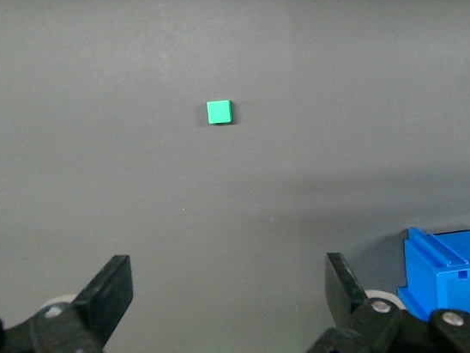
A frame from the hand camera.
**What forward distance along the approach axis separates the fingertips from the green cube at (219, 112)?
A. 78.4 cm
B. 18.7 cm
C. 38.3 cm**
C

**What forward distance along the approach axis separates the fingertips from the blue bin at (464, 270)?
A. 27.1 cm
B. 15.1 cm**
A

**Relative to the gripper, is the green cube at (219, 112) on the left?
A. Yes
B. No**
A

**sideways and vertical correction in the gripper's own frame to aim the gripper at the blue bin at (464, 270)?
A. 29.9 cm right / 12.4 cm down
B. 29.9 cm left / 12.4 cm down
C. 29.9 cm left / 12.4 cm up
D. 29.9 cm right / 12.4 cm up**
A

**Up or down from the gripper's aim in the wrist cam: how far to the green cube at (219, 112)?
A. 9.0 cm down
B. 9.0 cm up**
B

